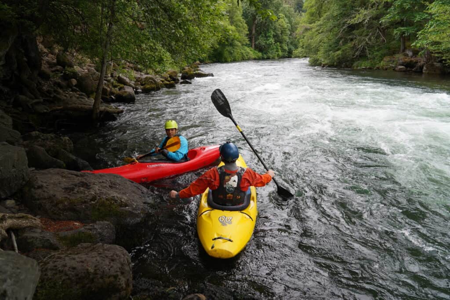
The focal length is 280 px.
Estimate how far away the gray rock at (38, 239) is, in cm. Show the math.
Opposite edges: (17, 244), (59, 240)
Real size: about 30.7 cm
Size in pixels = sqrt((59 - 17)^2 + (244 - 240)^2) = 42 px
Distance = focal length * real size / size in pixels = 280 * 30.7 / 42 = 204.7 cm
